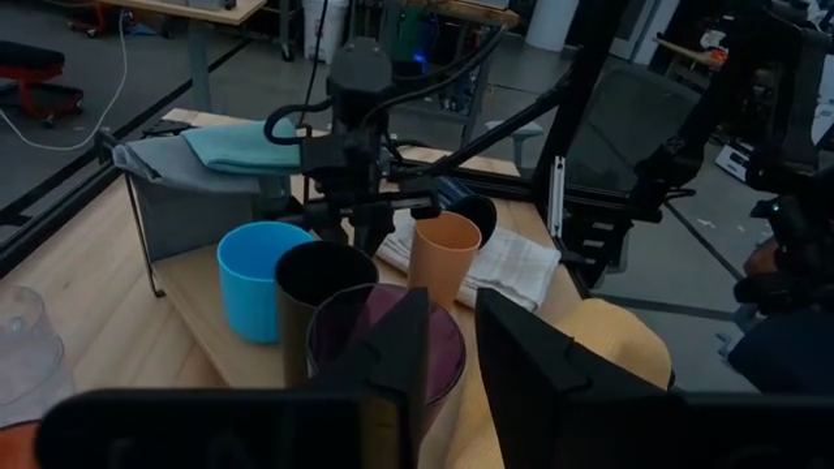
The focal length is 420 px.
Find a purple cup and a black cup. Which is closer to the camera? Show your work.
Purple cup: pixel (345, 317), depth ≈ 27.3 cm
Black cup: pixel (473, 206), depth ≈ 60.4 cm
Compare the depths: 27.3 < 60.4
Closer: purple cup
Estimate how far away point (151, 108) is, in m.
2.861
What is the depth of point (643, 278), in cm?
232.9
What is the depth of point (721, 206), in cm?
339.9
